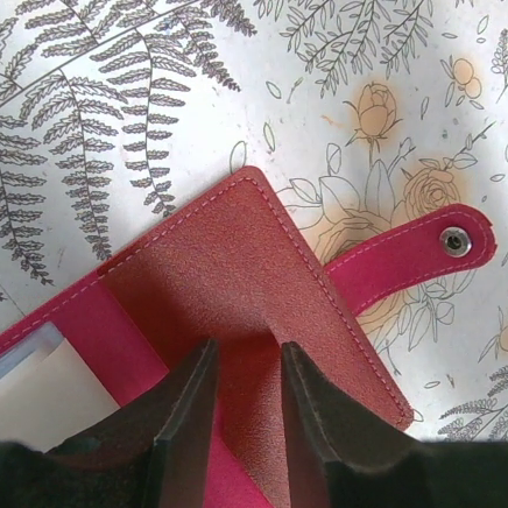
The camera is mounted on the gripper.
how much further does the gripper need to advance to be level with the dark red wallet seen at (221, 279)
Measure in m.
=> 0.017
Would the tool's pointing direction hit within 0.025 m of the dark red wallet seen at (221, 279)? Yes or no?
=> Yes.
